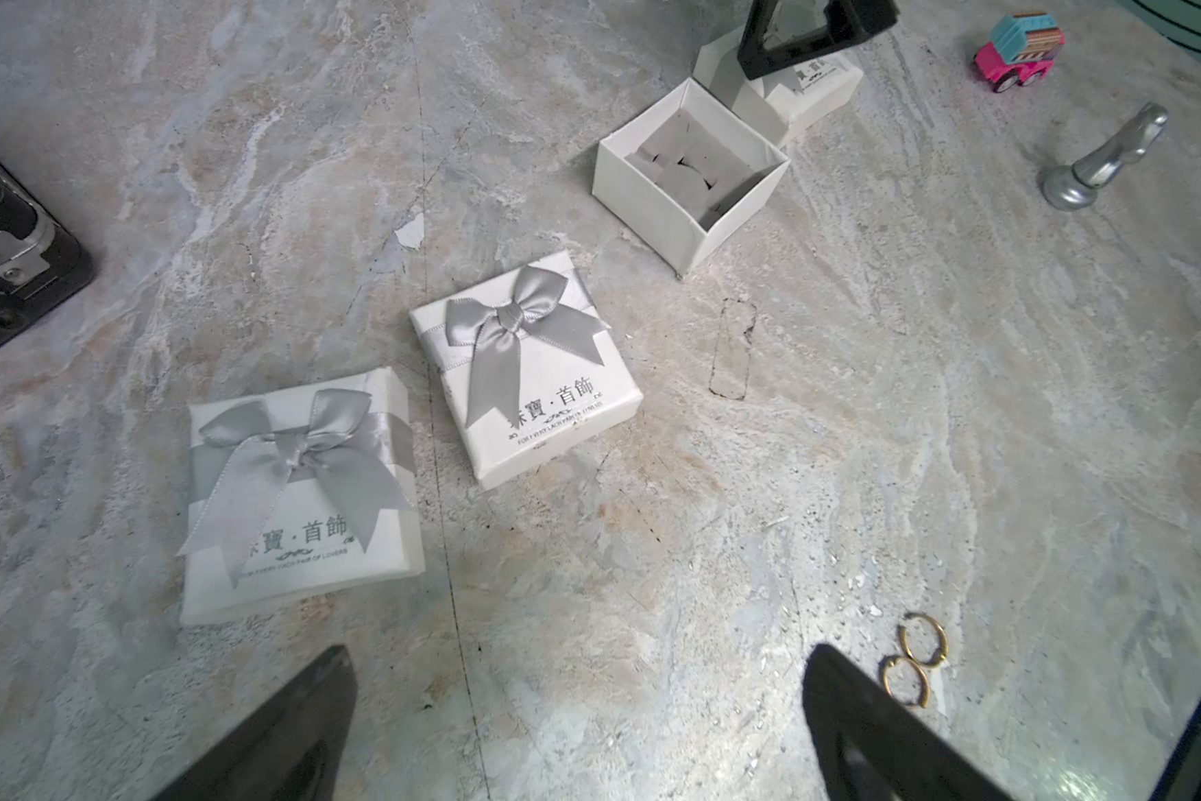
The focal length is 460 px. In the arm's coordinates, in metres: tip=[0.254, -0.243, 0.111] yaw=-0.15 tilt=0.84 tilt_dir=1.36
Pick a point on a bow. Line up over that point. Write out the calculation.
Bow: at (324, 450)
Where the gripper would land: (563, 621)
Offset right in the picture ~ -0.088 m
Offset up in the picture ~ 0.055 m
Picture right, in the arm's axes = (cos(yaw), sin(yaw)) = (cos(-0.15), sin(-0.15)) = (0.989, -0.149)
Picture up, in the arm's axes = (-sin(yaw), cos(yaw)) = (0.149, 0.989)
Move = offset right * picture right + offset up * picture up = -0.088 * (0.989, -0.149) + 0.055 * (0.149, 0.989) = (-0.079, 0.068) m
Goal = tip + move = (0.254, -0.243) + (-0.079, 0.068) = (0.175, -0.175) m
Distance to move = sqrt((-0.079)**2 + 0.068**2) = 0.104 m
Already lined up (within 0.02 m)? 0.104 >= 0.02, so no
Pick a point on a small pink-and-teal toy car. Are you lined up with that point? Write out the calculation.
Small pink-and-teal toy car: at (1028, 39)
Where the gripper would land: (563, 621)
Offset right in the picture ~ 0.294 m
Offset up in the picture ~ 0.316 m
Picture right, in the arm's axes = (cos(yaw), sin(yaw)) = (cos(-0.15), sin(-0.15)) = (0.989, -0.149)
Picture up, in the arm's axes = (-sin(yaw), cos(yaw)) = (0.149, 0.989)
Move = offset right * picture right + offset up * picture up = 0.294 * (0.989, -0.149) + 0.316 * (0.149, 0.989) = (0.338, 0.269) m
Goal = tip + move = (0.254, -0.243) + (0.338, 0.269) = (0.592, 0.026) m
Distance to move = sqrt(0.338**2 + 0.269**2) = 0.432 m
Lined up (within 0.02 m)? 0.432 >= 0.02, so no
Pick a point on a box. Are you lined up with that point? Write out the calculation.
Box: at (685, 147)
Where the gripper would land: (563, 621)
Offset right in the picture ~ 0.066 m
Offset up in the picture ~ 0.230 m
Picture right, in the arm's axes = (cos(yaw), sin(yaw)) = (cos(-0.15), sin(-0.15)) = (0.989, -0.149)
Picture up, in the arm's axes = (-sin(yaw), cos(yaw)) = (0.149, 0.989)
Move = offset right * picture right + offset up * picture up = 0.066 * (0.989, -0.149) + 0.230 * (0.149, 0.989) = (0.100, 0.218) m
Goal = tip + move = (0.254, -0.243) + (0.100, 0.218) = (0.354, -0.025) m
Distance to move = sqrt(0.100**2 + 0.218**2) = 0.240 m
Lined up (within 0.02 m)? 0.240 >= 0.02, so no
